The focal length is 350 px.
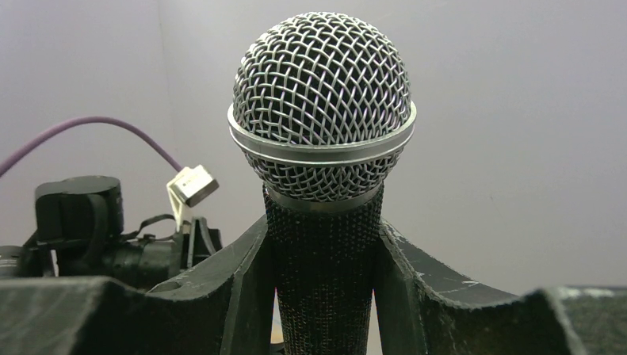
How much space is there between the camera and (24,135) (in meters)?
0.648

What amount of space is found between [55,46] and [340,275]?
78.8 centimetres

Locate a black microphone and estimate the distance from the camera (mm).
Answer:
[325, 247], 102 mm

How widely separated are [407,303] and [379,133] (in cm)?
4.0

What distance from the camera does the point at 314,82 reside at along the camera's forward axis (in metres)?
0.077

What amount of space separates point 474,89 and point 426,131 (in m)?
0.088

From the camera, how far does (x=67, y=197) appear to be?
0.317 m

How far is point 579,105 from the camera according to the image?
1.291 feet

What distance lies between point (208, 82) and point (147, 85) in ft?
0.563

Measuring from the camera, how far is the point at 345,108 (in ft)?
0.252

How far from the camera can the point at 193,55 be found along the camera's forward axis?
29.88 inches

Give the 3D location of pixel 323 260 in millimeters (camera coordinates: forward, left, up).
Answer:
(105, -3, -25)

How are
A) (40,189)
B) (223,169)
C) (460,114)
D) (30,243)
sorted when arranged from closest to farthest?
(40,189), (30,243), (460,114), (223,169)

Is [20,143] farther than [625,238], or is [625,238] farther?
[20,143]

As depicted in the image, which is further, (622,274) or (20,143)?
(20,143)

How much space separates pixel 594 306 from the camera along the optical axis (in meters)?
0.031

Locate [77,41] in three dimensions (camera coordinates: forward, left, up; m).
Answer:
(0.687, 0.460, 0.265)

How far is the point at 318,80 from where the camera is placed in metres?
0.077
